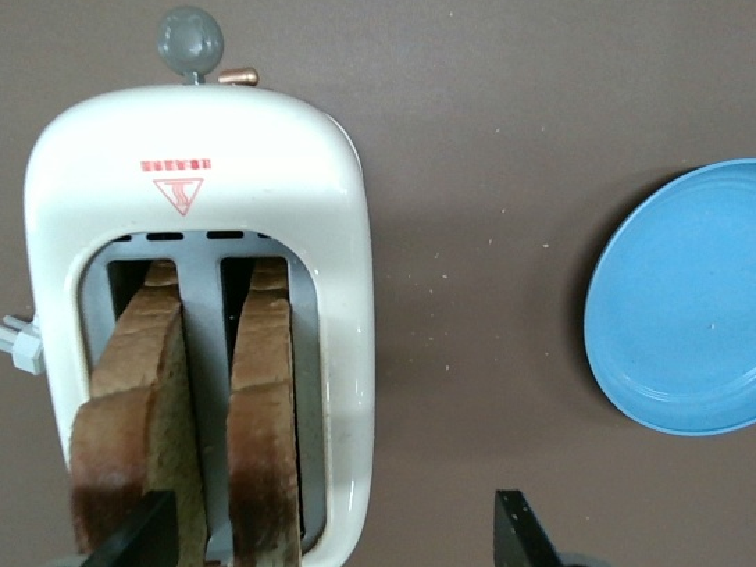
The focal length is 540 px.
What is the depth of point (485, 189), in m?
0.359
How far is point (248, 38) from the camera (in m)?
0.325
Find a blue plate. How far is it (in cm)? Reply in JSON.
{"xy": [698, 325], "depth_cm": 39.0}
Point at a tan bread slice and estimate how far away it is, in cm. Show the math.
Pixel: (263, 487)
Endpoints: (228, 444), (295, 441)
Size in pixels = √((295 − 228)² + (444 − 441)²) = 67 px
Physical size ≈ 1.8 cm
Distance from the camera = focal length × physical size / size in pixels = 540 × 1.8 / 67 = 14.5 cm
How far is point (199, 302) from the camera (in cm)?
20.7
